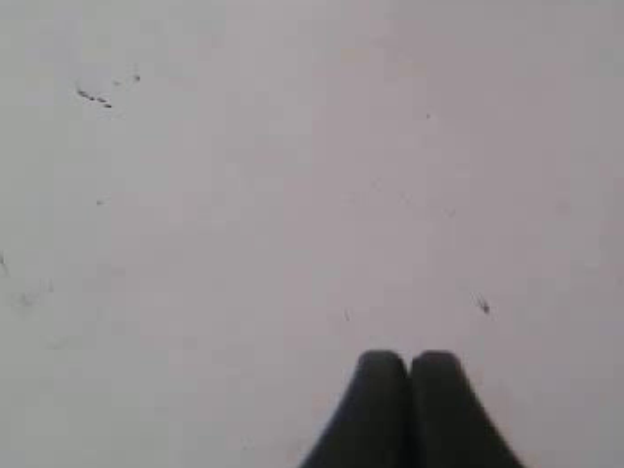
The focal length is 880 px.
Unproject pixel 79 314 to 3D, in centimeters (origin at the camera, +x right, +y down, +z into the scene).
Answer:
(-6.2, 2.1, 24.7)

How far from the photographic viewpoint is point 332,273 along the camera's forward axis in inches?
10.16

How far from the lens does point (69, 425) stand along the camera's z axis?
0.742 ft

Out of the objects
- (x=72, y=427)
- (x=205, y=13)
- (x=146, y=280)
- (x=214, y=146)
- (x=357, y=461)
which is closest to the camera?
(x=357, y=461)

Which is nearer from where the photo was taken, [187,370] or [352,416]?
[352,416]

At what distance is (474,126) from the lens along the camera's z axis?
30.1 cm

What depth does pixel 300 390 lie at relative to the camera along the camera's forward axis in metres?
0.23

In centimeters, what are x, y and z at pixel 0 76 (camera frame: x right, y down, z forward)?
(-10.4, -5.4, 30.8)

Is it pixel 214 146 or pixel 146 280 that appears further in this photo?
pixel 214 146

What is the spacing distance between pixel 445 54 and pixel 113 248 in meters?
0.14

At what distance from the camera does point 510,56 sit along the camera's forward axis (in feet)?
1.07

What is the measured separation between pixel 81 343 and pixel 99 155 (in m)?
0.07

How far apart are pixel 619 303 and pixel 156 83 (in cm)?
17.0

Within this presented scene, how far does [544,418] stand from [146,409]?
0.10m

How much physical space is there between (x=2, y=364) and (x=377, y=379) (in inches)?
6.11

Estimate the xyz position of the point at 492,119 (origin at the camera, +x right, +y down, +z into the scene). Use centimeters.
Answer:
(6.3, -4.0, 30.4)

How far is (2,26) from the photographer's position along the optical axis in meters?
0.33

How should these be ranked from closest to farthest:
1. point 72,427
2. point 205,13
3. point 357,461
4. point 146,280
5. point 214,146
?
point 357,461 < point 72,427 < point 146,280 < point 214,146 < point 205,13

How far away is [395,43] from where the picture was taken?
1.077 ft

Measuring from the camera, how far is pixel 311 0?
34.3 cm

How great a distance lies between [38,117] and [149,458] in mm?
128

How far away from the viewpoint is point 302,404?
231mm

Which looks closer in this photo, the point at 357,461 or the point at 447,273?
the point at 357,461
